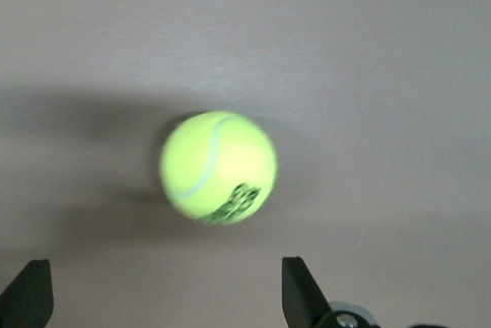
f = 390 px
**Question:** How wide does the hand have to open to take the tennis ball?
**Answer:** 2.7 inches.

